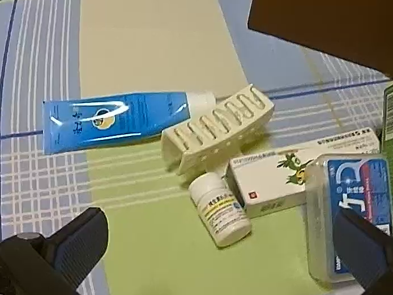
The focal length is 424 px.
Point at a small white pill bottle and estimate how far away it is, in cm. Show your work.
Position in the image: (222, 209)
Edge pixels: (200, 176), (237, 241)
Span in the image = sqrt((237 - 200)^2 + (241 - 176)^2) = 75 px
Real span ≈ 5.2 cm
Distance from the camera = focal length * real span / span in the image = 424 * 5.2 / 75 = 29.4 cm
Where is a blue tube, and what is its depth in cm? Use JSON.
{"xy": [113, 119], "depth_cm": 33.0}
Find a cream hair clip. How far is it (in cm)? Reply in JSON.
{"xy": [218, 128], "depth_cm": 29.9}
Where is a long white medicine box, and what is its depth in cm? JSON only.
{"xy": [289, 175], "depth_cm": 30.1}
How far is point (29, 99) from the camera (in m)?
0.34
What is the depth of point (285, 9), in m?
0.39
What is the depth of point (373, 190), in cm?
27.2
